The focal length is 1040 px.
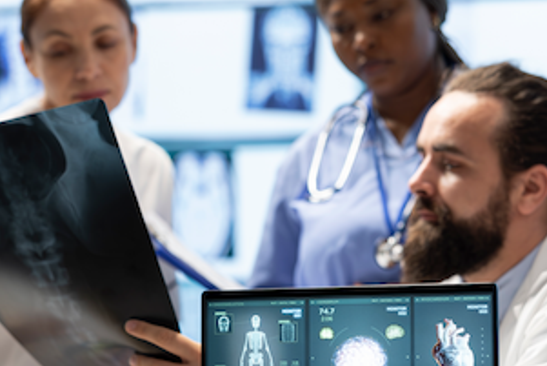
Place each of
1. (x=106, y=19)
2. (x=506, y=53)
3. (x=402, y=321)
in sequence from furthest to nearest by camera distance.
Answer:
(x=506, y=53) > (x=106, y=19) > (x=402, y=321)

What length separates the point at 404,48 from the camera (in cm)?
205

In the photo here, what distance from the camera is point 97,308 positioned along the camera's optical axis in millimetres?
1289

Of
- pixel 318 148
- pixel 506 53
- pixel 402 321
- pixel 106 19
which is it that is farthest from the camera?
pixel 506 53

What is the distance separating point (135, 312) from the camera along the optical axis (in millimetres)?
1252

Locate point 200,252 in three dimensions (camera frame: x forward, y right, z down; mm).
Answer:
(3144, -220, 209)

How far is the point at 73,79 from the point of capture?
5.99 ft

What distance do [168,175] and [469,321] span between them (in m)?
0.98

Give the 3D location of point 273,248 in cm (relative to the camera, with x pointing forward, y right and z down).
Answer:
(222, 0, 14)

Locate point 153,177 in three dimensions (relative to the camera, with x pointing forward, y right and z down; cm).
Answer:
(193, -22, -1)

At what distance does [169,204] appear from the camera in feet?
6.48

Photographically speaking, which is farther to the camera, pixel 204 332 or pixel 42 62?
pixel 42 62

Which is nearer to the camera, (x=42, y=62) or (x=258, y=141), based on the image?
(x=42, y=62)

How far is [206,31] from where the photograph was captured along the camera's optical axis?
10.4ft

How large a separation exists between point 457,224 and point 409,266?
0.35 ft

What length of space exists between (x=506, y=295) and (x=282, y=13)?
1.66 m

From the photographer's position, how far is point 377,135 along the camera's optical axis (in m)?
2.17

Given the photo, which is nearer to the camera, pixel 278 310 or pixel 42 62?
pixel 278 310

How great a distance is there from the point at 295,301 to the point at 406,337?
0.13m

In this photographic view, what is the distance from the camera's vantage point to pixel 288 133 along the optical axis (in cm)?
316

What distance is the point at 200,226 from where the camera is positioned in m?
3.13

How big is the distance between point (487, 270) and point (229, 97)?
1.56 metres

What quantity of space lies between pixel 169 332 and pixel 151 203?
2.22 feet
